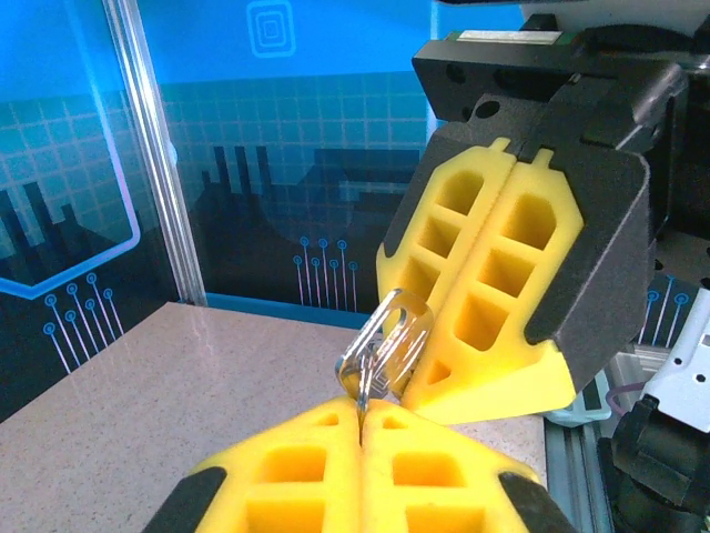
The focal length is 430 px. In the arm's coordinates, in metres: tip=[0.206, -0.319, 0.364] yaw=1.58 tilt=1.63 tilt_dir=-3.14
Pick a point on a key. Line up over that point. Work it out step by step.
Key: pixel (373, 369)
Spot straight below the gripper: (360, 424)
Error right in the image ≈ 0.003 m
Error up in the image ≈ 0.004 m
Image right, in the arm's axes = (cos(yaw), sin(yaw)) = (cos(1.58), sin(1.58)) = (-0.009, 1.000)
Image up, in the arm's axes = (-sin(yaw), cos(yaw)) = (-1.000, -0.009)
Move = error right × image right + error up × image up = 0.003 × (-0.009, 1.000) + 0.004 × (-1.000, -0.009) = (-0.004, 0.003) m
New position = tip + move = (0.206, -0.319) + (-0.004, 0.003) = (0.202, -0.316) m
Length of the move = √((-0.004)² + 0.003²) = 0.005 m
Lined up before the move (within 0.02 m)? 0.005 < 0.02, so yes
